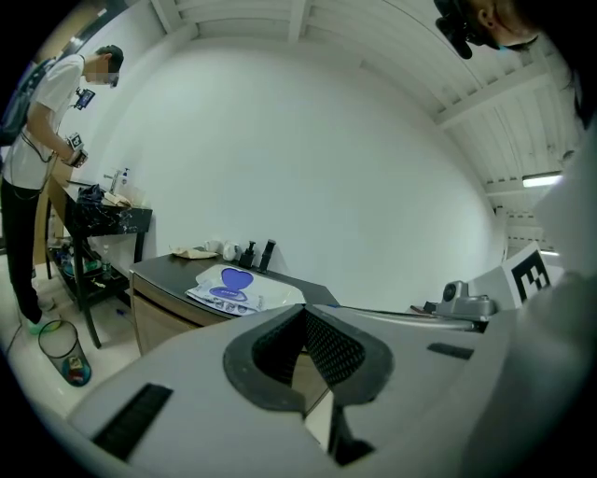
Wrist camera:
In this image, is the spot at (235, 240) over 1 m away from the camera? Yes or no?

No.

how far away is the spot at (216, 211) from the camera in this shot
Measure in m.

Approximately 0.729 m.

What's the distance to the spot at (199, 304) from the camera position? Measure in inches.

It's roughly 11.8 in from the lens.

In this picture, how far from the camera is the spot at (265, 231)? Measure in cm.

Looks like 77.4 cm.

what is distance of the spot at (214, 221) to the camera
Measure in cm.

Close to 73.2 cm.

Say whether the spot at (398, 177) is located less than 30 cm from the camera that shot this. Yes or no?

No.

